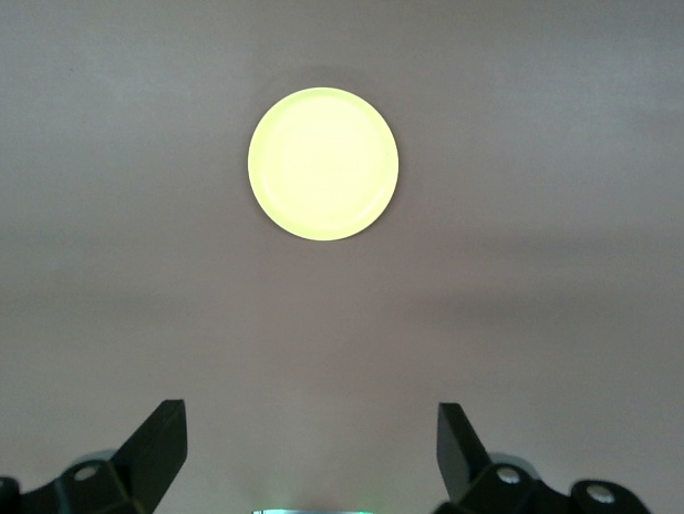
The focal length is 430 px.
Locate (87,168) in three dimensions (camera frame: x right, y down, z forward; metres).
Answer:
(-0.326, -0.113, 0.547)

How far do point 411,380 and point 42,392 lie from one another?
54.2 cm

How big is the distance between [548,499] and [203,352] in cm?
57.1

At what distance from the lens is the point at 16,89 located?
52.4cm

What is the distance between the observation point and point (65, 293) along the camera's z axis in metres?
0.59

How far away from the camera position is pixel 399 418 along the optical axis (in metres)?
0.63

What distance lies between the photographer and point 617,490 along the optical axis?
0.312 ft

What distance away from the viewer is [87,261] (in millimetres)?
578

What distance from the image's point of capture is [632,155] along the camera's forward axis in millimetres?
537

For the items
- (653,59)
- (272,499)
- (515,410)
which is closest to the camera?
(653,59)

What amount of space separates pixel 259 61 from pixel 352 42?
0.11 meters

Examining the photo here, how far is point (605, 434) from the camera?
0.64m

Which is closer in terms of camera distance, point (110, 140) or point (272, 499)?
point (110, 140)

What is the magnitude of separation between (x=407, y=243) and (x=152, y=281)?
35.1 cm

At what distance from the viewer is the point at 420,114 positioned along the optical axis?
52.8cm

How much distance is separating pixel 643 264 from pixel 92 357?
0.78m

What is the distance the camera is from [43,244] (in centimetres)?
57.2

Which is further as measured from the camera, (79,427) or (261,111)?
(79,427)

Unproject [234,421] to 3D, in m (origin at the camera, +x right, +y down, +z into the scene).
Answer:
(-0.161, 0.245, 0.637)

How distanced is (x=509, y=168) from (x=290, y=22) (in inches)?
12.69

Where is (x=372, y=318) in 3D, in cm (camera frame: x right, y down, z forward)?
(4.2, 8.5, 59.5)

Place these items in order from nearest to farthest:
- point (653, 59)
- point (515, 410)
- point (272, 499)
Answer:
point (653, 59) → point (515, 410) → point (272, 499)

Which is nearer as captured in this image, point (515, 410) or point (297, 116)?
point (297, 116)
